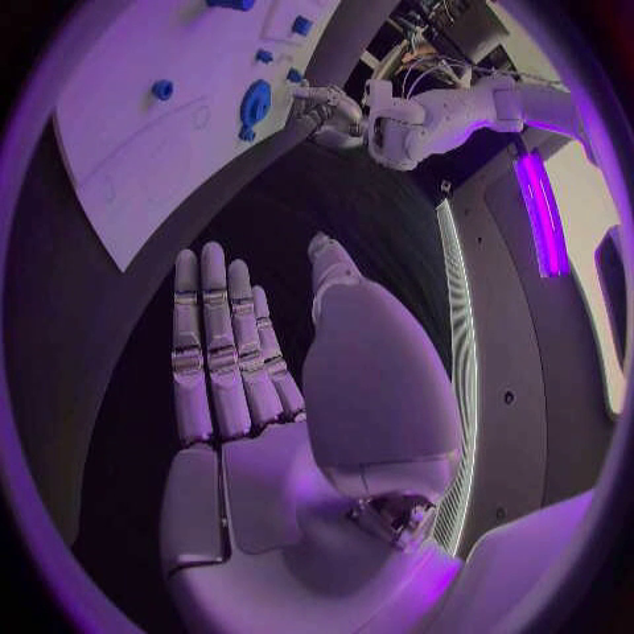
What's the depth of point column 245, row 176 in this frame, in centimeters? 33.7
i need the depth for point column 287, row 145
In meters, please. 0.438
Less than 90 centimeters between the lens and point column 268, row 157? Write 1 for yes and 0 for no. 1
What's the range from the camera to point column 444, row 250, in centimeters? 192.3
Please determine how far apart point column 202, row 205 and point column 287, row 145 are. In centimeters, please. 33.5
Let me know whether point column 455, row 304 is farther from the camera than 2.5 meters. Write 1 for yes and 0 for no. 0
